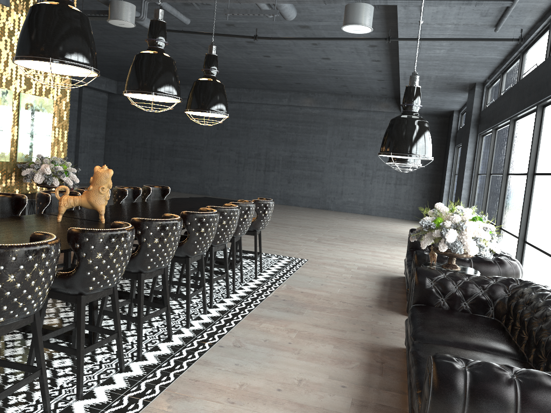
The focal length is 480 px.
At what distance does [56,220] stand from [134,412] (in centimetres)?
202

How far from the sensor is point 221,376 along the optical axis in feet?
11.6

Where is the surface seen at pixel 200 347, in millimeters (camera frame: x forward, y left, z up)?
(4023, 628, -1232)

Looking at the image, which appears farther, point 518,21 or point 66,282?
point 518,21

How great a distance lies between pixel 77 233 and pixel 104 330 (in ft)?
2.93

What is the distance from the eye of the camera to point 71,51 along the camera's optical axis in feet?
11.4

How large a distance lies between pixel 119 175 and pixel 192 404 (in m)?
18.5

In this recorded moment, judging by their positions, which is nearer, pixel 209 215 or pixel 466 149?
pixel 209 215

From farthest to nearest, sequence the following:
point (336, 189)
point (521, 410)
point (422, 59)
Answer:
point (336, 189)
point (422, 59)
point (521, 410)

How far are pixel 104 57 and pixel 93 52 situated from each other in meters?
12.3

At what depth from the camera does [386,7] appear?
790 centimetres

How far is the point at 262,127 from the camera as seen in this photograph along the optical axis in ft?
61.0

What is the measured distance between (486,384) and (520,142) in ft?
19.2

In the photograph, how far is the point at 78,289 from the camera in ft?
9.82

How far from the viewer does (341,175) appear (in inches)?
705

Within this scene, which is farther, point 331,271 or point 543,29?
point 331,271

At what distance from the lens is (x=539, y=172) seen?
19.2 feet

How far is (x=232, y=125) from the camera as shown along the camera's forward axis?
1892 cm

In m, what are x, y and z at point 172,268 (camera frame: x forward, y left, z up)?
(4.85, 1.05, -0.68)

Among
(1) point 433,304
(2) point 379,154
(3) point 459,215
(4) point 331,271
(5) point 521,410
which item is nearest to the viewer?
(5) point 521,410

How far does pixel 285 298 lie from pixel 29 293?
12.0ft

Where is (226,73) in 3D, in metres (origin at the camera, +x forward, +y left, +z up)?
(15.62, 1.59, 4.18)

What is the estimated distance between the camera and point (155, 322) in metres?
4.50
